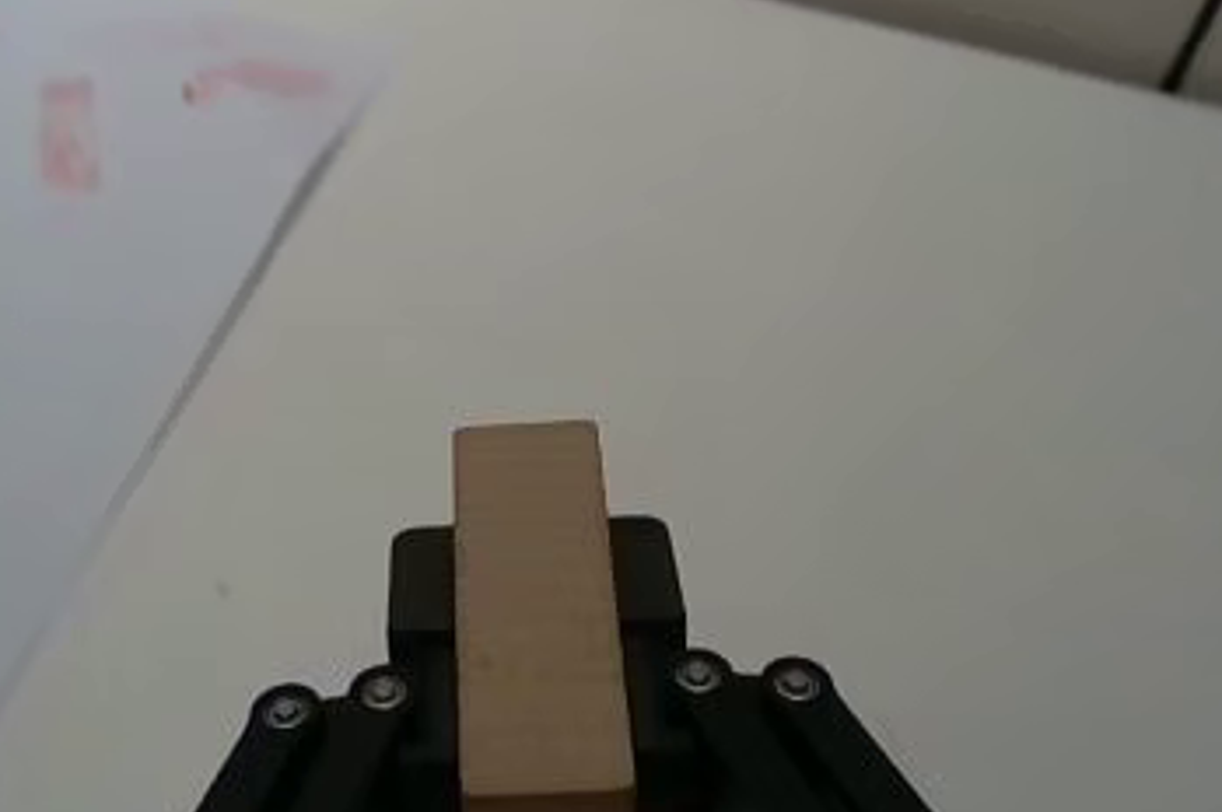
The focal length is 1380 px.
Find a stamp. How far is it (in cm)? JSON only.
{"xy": [533, 635], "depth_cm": 14.4}
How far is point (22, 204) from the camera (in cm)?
30.7
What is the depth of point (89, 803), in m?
0.218
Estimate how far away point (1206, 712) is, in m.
0.249
